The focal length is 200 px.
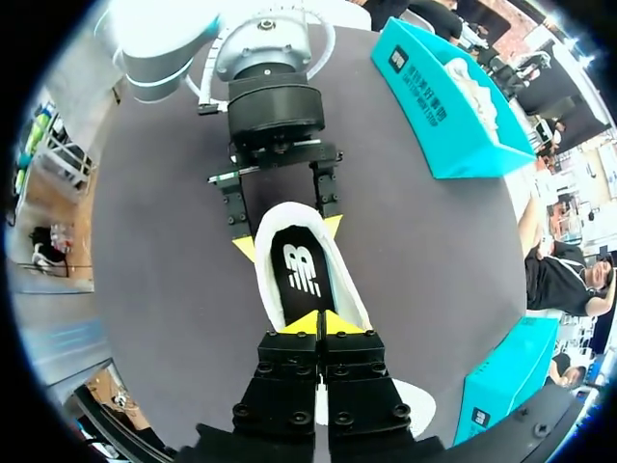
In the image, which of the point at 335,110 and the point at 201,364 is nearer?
the point at 201,364

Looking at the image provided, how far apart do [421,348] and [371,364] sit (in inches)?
10.51

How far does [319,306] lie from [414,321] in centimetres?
16.2

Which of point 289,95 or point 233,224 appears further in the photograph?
point 233,224

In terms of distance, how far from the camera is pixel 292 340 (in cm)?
8.2

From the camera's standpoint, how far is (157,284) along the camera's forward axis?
0.672ft

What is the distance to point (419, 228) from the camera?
29.2cm

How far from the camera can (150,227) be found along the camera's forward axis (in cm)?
21.4

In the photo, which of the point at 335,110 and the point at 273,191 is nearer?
the point at 273,191

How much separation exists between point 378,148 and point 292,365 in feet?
1.050

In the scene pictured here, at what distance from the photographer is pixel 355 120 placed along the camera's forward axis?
0.302m

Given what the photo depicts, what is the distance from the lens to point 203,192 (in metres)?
0.238

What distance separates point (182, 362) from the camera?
7.59 inches

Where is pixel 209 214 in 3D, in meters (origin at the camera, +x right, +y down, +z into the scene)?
(-0.148, -0.030, 0.235)

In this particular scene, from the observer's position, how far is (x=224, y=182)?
0.167 m

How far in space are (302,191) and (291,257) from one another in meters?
0.098

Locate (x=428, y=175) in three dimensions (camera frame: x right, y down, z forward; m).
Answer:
(0.187, -0.110, 0.313)
